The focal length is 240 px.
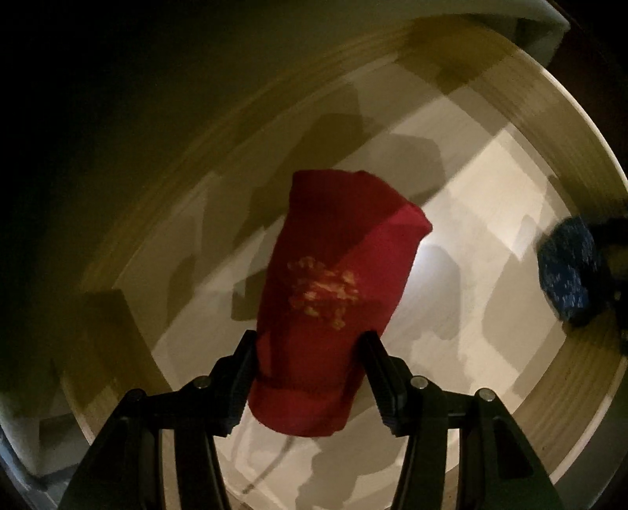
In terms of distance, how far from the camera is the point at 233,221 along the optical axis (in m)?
0.162

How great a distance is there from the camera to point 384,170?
0.486ft

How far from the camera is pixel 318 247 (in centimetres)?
9.8

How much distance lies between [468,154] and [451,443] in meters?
0.221

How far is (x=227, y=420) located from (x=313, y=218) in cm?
8.5

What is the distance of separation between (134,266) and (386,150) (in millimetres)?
224

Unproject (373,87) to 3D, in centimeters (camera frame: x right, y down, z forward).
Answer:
(5.3, -15.3, 15.5)

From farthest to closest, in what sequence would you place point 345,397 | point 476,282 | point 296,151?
point 296,151
point 476,282
point 345,397

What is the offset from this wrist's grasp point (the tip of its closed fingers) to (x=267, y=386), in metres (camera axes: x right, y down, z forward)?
(-0.019, 0.018, -0.031)

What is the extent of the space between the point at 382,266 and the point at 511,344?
12.7 centimetres

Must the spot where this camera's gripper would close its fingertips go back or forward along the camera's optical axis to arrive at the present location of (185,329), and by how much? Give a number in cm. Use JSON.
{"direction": "forward", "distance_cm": 2.9}

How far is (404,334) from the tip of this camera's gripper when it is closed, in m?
0.058

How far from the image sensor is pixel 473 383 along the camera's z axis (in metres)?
0.124

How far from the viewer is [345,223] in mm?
98

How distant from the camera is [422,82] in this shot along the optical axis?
0.491 feet

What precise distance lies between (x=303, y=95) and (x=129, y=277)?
0.216m

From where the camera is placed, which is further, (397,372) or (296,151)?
(296,151)

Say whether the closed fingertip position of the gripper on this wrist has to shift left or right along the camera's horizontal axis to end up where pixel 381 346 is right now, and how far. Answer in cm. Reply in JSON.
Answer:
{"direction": "right", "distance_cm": 3.0}

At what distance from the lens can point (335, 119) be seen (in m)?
0.158

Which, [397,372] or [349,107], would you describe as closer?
[397,372]

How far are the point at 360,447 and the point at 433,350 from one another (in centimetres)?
8.4

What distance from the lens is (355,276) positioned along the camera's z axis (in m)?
0.096

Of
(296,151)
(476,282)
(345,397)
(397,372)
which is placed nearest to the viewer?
(397,372)

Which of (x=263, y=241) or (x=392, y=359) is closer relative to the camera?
(x=392, y=359)

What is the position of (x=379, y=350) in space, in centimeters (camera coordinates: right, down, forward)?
(2.8, 3.3, 9.2)

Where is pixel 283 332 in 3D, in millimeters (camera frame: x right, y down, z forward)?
(-11, 26, 97)

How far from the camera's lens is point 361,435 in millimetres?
133
